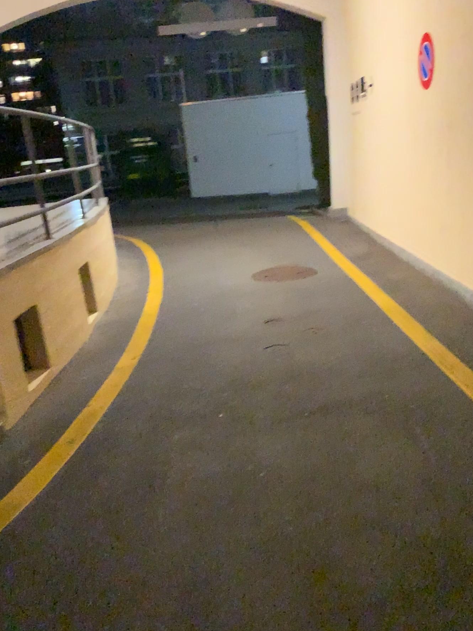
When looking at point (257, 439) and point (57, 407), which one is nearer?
point (257, 439)

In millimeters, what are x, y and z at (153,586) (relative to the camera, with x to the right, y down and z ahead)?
(-290, 951, 1984)

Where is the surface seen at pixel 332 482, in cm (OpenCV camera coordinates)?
(42, 73, 246)

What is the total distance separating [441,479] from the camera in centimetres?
240

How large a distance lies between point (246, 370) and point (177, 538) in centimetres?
170

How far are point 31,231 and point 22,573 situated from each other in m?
2.65

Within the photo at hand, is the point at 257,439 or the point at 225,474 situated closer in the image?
the point at 225,474

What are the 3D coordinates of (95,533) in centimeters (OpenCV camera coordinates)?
(-58, 89, 231)

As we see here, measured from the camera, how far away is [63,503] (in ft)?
8.30

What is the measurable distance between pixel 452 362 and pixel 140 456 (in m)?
2.05

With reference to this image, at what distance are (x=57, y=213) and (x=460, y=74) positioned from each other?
3393 millimetres

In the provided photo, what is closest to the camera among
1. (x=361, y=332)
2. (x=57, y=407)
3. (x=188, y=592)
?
(x=188, y=592)

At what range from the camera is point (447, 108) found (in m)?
4.87

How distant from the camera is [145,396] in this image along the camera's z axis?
354cm

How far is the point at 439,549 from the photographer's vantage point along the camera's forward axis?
2013mm

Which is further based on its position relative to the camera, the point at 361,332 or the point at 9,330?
the point at 361,332

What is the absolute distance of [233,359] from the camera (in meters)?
4.02

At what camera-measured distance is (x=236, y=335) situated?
14.7 feet

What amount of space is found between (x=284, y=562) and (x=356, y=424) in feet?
3.57

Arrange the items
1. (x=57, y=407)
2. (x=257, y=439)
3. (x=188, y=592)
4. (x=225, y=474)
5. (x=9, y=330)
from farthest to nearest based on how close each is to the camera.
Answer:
(x=57, y=407)
(x=9, y=330)
(x=257, y=439)
(x=225, y=474)
(x=188, y=592)

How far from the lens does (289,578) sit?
195 cm

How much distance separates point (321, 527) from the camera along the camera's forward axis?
85.7 inches

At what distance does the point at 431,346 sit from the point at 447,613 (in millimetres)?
2376
